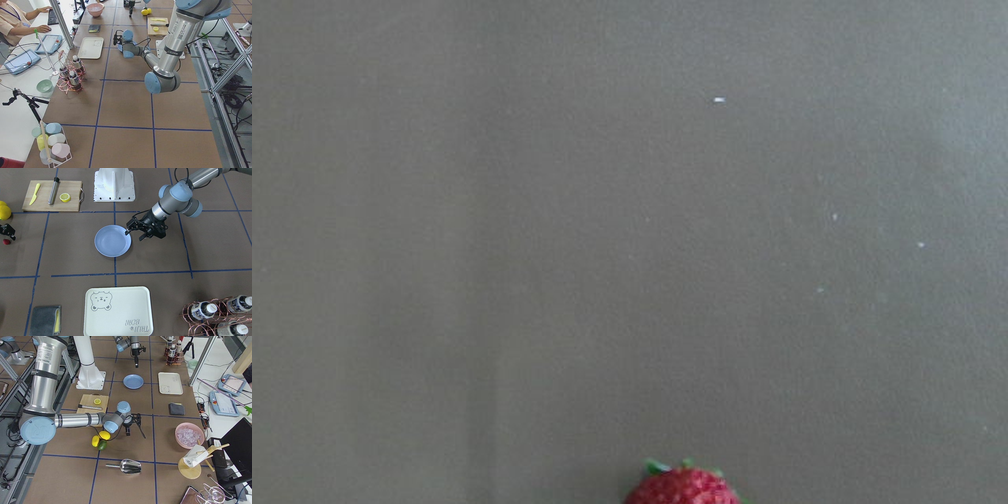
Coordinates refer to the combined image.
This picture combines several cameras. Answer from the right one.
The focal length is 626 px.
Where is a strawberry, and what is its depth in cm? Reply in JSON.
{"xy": [683, 496], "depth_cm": 14.7}
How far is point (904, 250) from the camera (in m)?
0.170
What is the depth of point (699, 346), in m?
0.171
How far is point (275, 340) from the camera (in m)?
0.181
